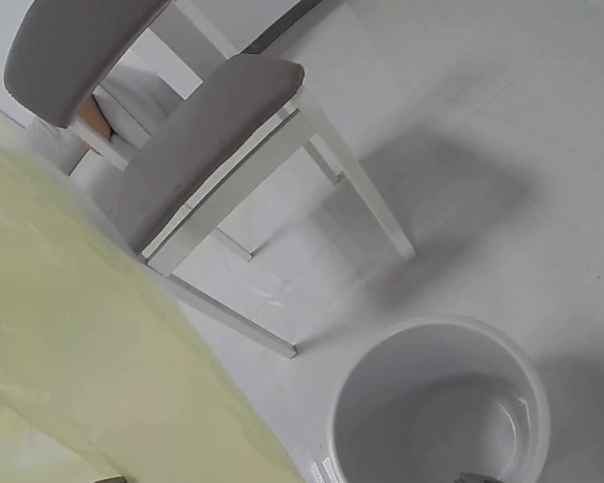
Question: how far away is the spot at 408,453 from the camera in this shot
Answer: 46.1 cm or so.

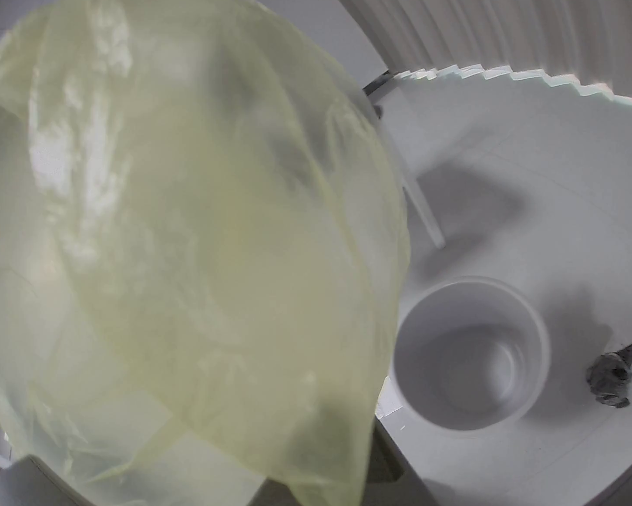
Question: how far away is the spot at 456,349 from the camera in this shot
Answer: 41.9 cm or so.

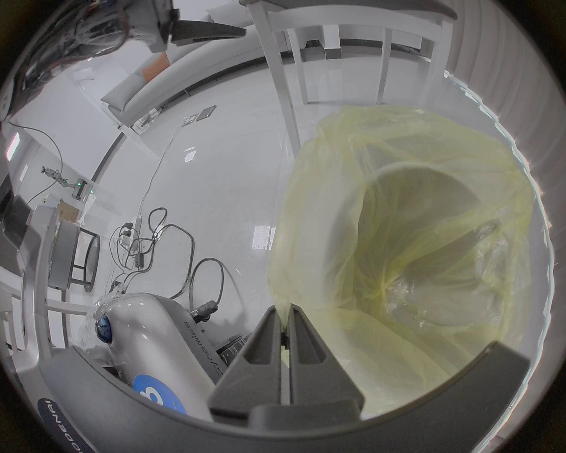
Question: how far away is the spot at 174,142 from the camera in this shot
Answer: 77.8 cm or so.

